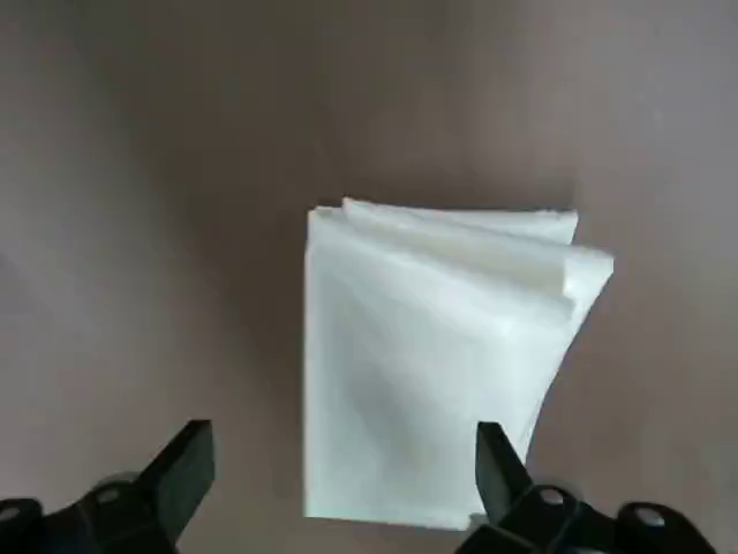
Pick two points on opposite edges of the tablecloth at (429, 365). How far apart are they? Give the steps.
Physical span ≈ 19.4 cm
Edges: (305, 358), (556, 373)
Apparent span = √((556 − 305)² + (373 − 358)²) = 251 px
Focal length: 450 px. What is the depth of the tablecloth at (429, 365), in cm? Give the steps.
Distance = focal length × physical span ÷ apparent span = 450 × 19.4 ÷ 251 = 34.8 cm
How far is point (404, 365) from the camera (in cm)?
32.0
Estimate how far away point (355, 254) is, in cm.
28.3
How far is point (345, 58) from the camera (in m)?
0.254
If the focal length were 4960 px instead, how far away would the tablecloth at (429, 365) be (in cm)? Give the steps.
Distance = focal length × physical span ÷ apparent span = 4960 × 19.4 ÷ 251 = 383.4 cm
